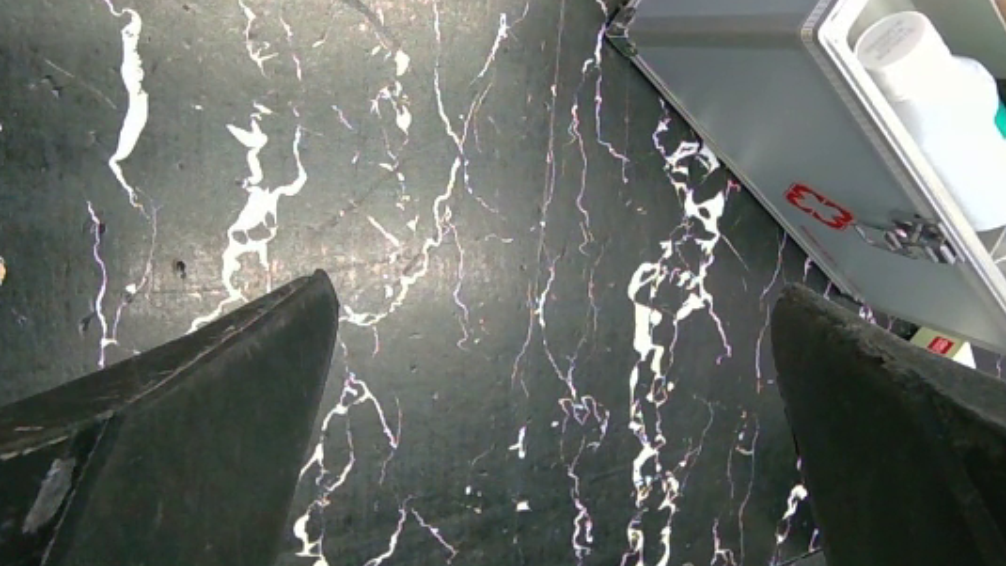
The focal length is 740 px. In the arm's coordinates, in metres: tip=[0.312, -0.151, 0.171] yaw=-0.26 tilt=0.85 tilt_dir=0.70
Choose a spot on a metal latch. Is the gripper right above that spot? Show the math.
Metal latch: at (912, 237)
Where the gripper would land: (328, 179)
Offset right in the picture: about 0.216 m
Offset up in the picture: about -0.030 m
Picture right, in the arm's axes = (cos(yaw), sin(yaw)) = (cos(-0.26), sin(-0.26)) = (0.966, -0.257)
Picture up, in the arm's axes = (-sin(yaw), cos(yaw)) = (0.257, 0.966)
Move = offset right * picture right + offset up * picture up = 0.216 * (0.966, -0.257) + (-0.030) * (0.257, 0.966) = (0.201, -0.084) m
Goal = tip + move = (0.312, -0.151) + (0.201, -0.084) = (0.513, -0.235) m
Length of the move = sqrt(0.201^2 + (-0.084)^2) = 0.218 m
Lined up (within 0.02 m)? 0.218 >= 0.02, so no
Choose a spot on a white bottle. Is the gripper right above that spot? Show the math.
White bottle: at (944, 100)
Where the gripper would land: (328, 179)
Offset right in the picture: about 0.202 m
Offset up in the picture: about 0.029 m
Picture right, in the arm's axes = (cos(yaw), sin(yaw)) = (cos(-0.26), sin(-0.26)) = (0.966, -0.257)
Picture up, in the arm's axes = (-sin(yaw), cos(yaw)) = (0.257, 0.966)
Move = offset right * picture right + offset up * picture up = 0.202 * (0.966, -0.257) + 0.029 * (0.257, 0.966) = (0.203, -0.024) m
Goal = tip + move = (0.312, -0.151) + (0.203, -0.024) = (0.515, -0.175) m
Length of the move = sqrt(0.203^2 + (-0.024)^2) = 0.204 m
Lined up (within 0.02 m)? 0.204 >= 0.02, so no
